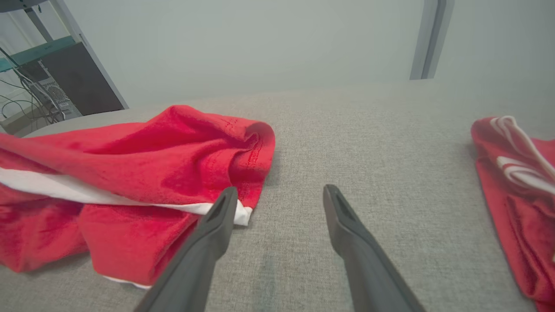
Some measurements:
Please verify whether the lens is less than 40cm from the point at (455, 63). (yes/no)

No

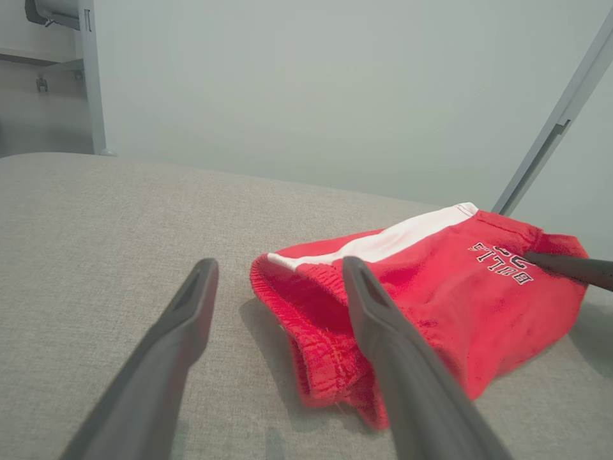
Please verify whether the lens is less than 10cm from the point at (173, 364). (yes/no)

Yes

